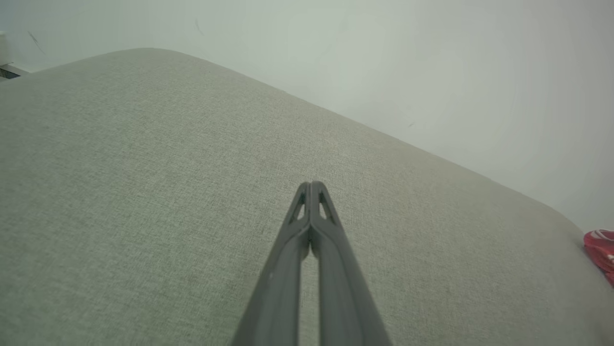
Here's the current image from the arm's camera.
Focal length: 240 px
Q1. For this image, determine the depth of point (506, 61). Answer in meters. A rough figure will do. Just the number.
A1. 0.50

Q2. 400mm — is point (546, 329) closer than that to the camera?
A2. yes

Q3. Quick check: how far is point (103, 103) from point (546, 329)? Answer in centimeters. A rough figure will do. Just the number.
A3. 51

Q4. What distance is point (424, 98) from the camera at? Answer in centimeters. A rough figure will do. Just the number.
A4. 57

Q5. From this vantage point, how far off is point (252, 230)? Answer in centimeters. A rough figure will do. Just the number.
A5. 18

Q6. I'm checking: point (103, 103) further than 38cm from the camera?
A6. no

